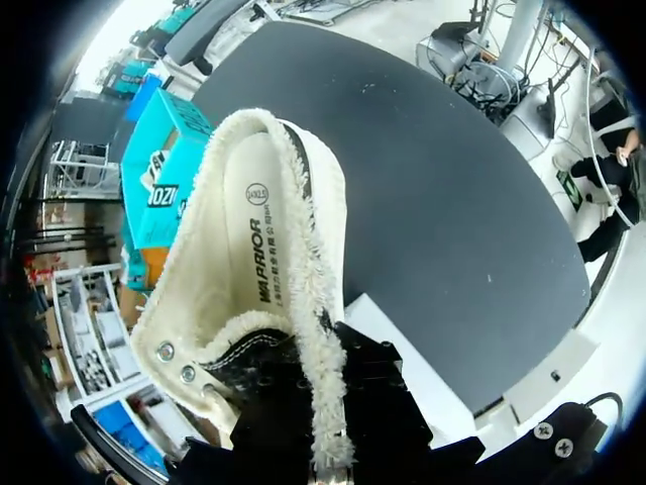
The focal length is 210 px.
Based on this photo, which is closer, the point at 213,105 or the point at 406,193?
the point at 406,193

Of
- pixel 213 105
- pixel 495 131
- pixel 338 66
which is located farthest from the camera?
pixel 213 105

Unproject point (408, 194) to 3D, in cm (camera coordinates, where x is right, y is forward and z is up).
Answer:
(12.0, 30.3, 8.2)

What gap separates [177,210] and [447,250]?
1.724 ft

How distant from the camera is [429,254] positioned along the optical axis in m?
0.298

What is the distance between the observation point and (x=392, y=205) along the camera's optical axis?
0.312 m

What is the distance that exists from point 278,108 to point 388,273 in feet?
1.274

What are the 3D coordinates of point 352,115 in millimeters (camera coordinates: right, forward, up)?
(41, 321, 232)

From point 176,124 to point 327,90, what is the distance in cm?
29.7

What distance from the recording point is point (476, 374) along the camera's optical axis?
269 mm

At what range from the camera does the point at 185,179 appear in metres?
0.337

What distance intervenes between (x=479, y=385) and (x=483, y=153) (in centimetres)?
41.7

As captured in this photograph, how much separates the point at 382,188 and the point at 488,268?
0.700 ft

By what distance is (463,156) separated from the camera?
0.267m

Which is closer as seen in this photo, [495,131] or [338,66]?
[495,131]

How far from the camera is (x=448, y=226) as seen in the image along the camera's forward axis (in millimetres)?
285

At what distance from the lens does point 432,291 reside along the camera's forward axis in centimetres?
29.8

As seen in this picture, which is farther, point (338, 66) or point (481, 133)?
point (338, 66)

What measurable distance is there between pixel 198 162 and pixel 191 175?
1.24 inches

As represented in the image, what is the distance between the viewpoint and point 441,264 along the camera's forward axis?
29.2 cm

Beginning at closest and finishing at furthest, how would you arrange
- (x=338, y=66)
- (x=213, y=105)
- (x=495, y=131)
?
1. (x=495, y=131)
2. (x=338, y=66)
3. (x=213, y=105)

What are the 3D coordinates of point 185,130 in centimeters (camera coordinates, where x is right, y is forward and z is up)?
(-26.2, 27.8, 21.4)

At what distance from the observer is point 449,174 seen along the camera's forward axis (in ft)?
0.914
